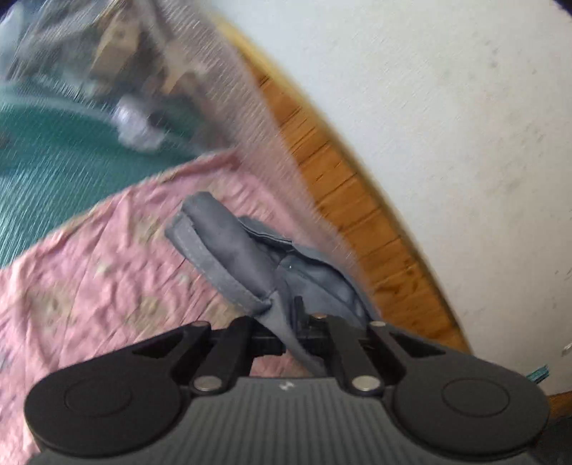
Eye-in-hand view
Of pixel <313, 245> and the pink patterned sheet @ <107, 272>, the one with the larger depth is pixel <313, 245>.
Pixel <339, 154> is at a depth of 52 centimeters.
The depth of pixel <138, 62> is 32 centimeters.
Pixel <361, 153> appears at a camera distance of 52 centimeters.
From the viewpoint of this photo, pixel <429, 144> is 46 centimeters away.
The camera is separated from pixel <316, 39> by 40 centimeters.
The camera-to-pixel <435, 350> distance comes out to 7 centimeters.
